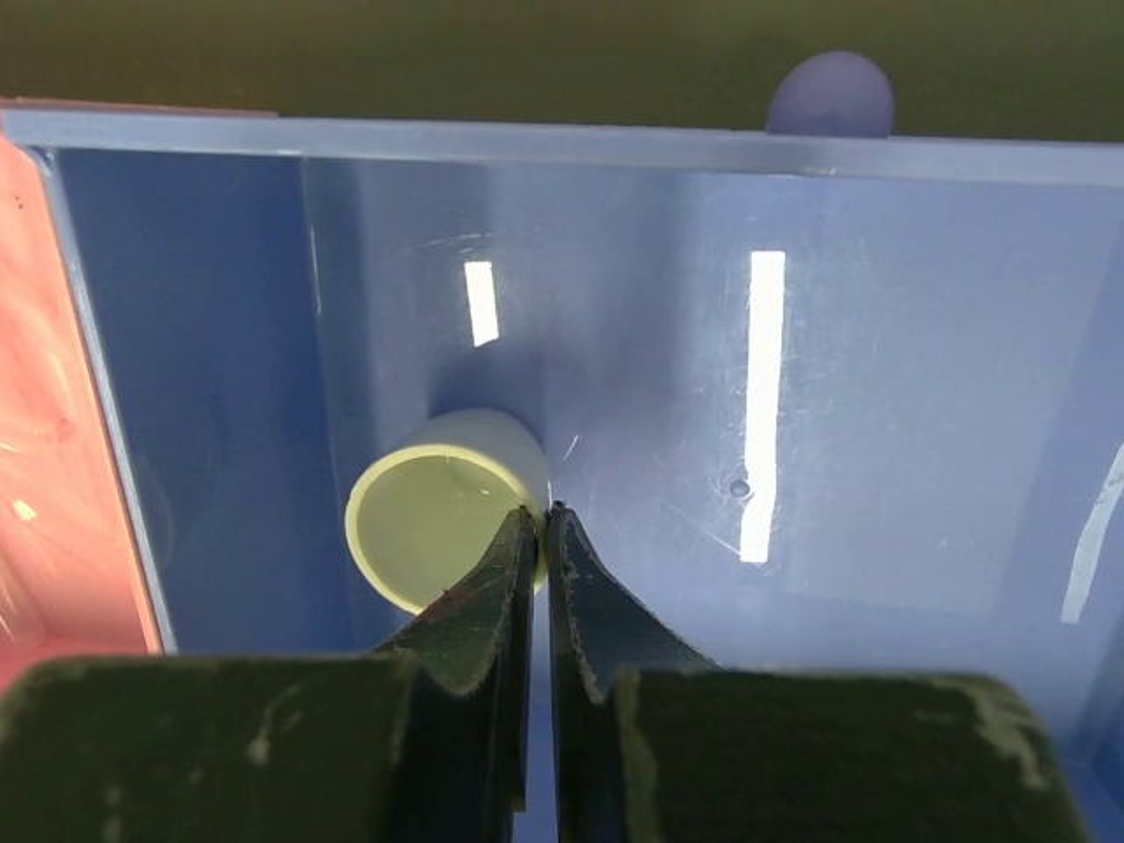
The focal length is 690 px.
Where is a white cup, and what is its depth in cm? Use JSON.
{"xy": [439, 513], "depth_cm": 17.0}
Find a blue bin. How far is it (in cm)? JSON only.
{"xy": [880, 441], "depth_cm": 16.6}
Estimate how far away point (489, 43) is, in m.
0.142
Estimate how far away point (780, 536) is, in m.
0.180
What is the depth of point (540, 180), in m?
0.151
